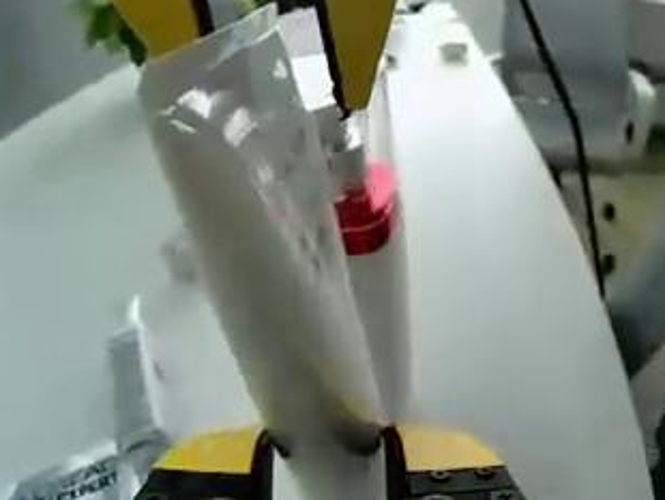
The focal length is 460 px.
Input: What's the range from the camera to the point at x=140, y=153?
(A) 57.7 cm (B) 111.5 cm
Output: (A)
Input: Which would the camera see as farther away: the point at x=350, y=67 or the point at x=104, y=196?
(A) the point at x=350, y=67 (B) the point at x=104, y=196
Output: (B)
Input: Find the real distance, not the image one, between the point at x=350, y=67 and the point at x=612, y=376.
(A) 47.5 cm (B) 21.9 cm
Output: (B)
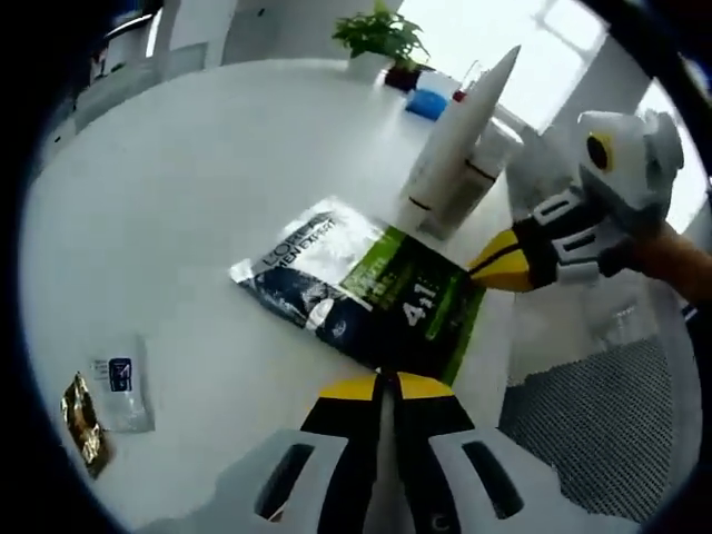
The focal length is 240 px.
Input: What's the range from the camera to the point at x=244, y=206?
(A) 56.2 cm (B) 16.7 cm (C) 30.6 cm (D) 103.0 cm
Output: (B)
Input: Which would the camera see as farther away: the point at x=230, y=169 or the point at x=253, y=131?
(A) the point at x=230, y=169 (B) the point at x=253, y=131
Output: (B)
Input: Find the real distance, not the image one, between the point at x=295, y=104 and the point at x=253, y=131.
(A) 58.2 cm (B) 37.4 cm (C) 15.4 cm (D) 24.0 cm
Output: (C)
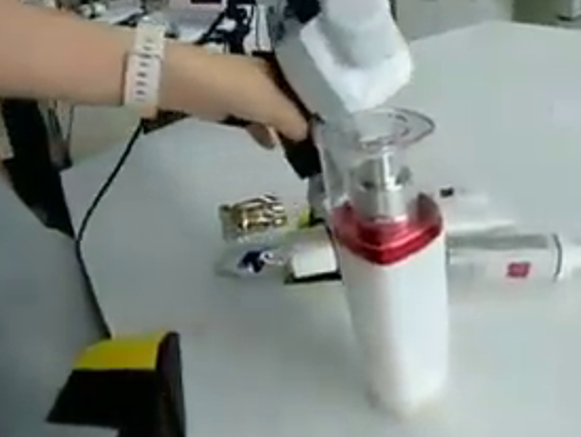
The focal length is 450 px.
Input: What's the range from the camera to the point at x=317, y=119?
(A) 12.9 cm (B) 26.1 cm
Output: (B)
Input: Which would the camera see as farther away: the point at x=136, y=374 or the point at x=229, y=205?
(A) the point at x=136, y=374 (B) the point at x=229, y=205
Output: (B)
Input: Find the real distance, not the image one, between the point at x=419, y=435 and the point at x=136, y=374.
(A) 17.7 cm (B) 10.4 cm
Output: (A)
